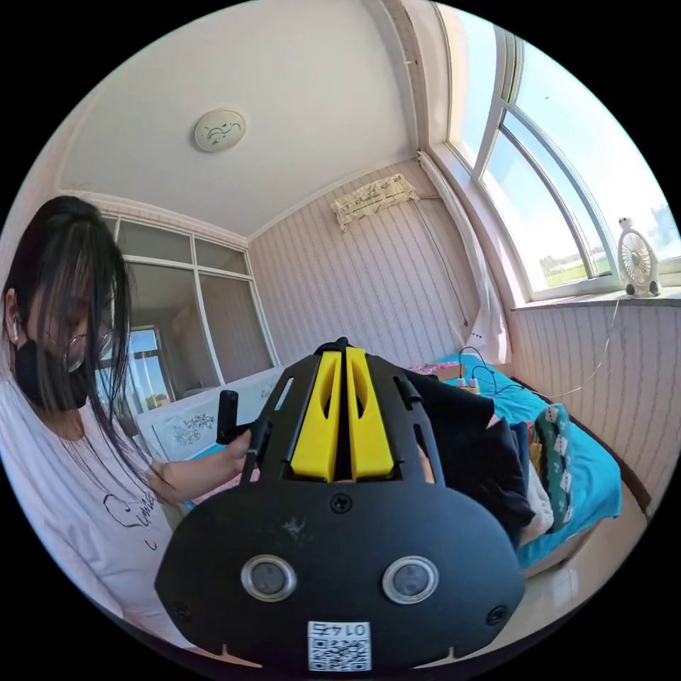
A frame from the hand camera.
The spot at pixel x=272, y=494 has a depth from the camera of 4.6 cm.
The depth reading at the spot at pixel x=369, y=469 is 5.9 cm.
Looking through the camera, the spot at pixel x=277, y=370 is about 274.3 cm away.
